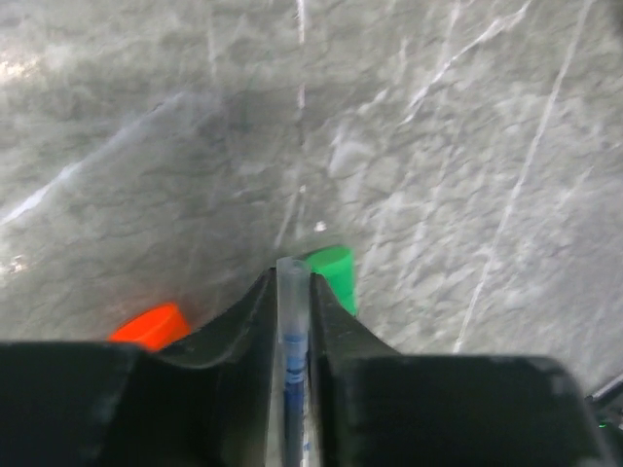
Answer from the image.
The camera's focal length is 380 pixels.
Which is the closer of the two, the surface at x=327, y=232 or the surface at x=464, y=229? surface at x=327, y=232
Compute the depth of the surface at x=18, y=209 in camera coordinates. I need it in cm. 11.5
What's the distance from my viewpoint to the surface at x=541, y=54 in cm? 22.4
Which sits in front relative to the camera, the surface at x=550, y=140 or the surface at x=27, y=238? surface at x=27, y=238
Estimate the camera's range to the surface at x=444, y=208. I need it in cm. 21.5
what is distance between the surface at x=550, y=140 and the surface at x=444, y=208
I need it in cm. 10.5
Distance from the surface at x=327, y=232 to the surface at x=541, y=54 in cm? 17.4
